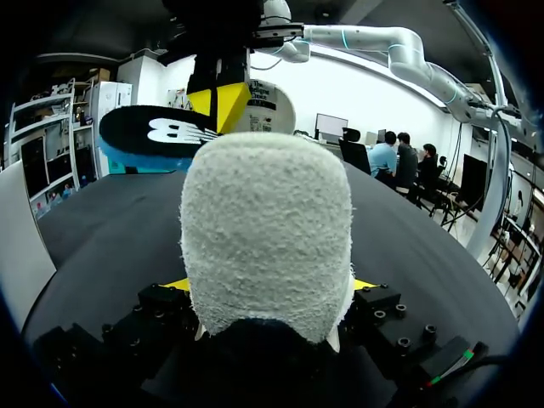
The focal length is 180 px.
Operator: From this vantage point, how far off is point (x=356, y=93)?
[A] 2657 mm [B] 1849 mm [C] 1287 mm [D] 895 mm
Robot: A
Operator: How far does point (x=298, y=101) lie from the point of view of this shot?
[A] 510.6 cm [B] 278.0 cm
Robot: B
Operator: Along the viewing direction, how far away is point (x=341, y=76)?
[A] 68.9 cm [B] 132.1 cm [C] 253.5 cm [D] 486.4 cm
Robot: C
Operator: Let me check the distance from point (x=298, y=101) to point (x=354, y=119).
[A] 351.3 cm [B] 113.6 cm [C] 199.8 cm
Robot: B
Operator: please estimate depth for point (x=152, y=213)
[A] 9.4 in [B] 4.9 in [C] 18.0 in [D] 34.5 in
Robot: A
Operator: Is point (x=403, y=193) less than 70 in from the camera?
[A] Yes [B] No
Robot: B
